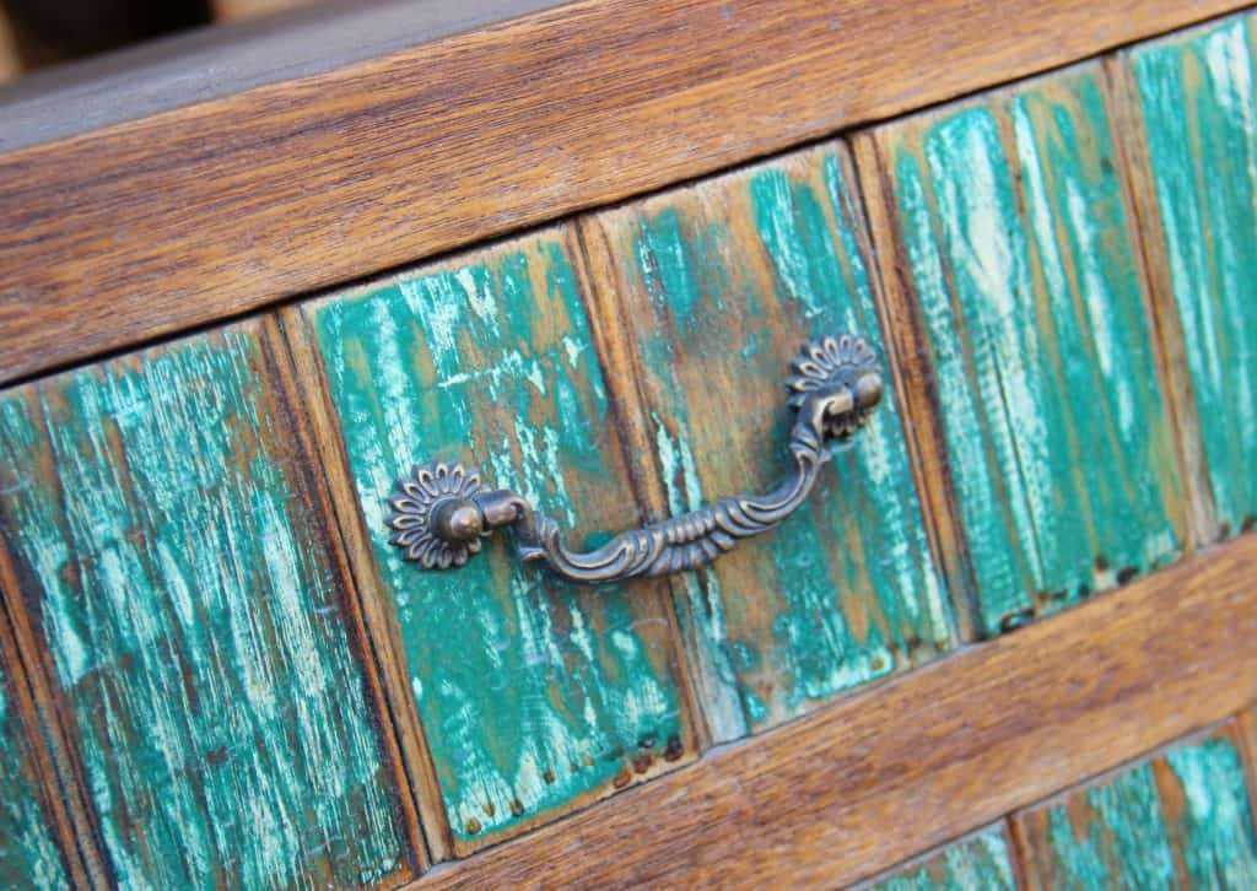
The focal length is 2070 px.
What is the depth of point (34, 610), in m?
0.469
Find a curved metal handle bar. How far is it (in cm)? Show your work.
Position in the image: (664, 545)
Edge pixels: (408, 557), (879, 399)
Span in pixels = sqrt((879 - 408)^2 + (557 - 399)^2) = 497 px
True span ≈ 12.0 cm
Distance from the camera = focal length * true span / span in pixels = 2070 * 12.0 / 497 = 50.0 cm
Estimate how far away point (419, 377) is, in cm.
48.9
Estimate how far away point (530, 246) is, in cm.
49.5
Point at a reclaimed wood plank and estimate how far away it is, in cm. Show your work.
Position in the image: (496, 616)
Edge pixels: (441, 264), (567, 806)
Span in pixels = sqrt((567 - 441)^2 + (806 - 264)^2) = 556 px
True span ≈ 13.5 cm
Distance from the camera = focal length * true span / span in pixels = 2070 * 13.5 / 556 = 50.3 cm
